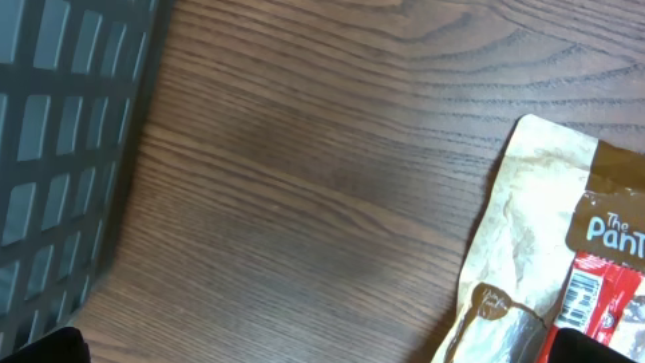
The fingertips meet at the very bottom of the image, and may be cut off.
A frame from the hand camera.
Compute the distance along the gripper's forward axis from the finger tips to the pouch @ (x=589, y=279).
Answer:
116 mm
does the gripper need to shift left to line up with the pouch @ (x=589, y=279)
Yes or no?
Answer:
No
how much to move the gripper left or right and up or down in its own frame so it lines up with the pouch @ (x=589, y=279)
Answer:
148 mm to the right and 66 mm down
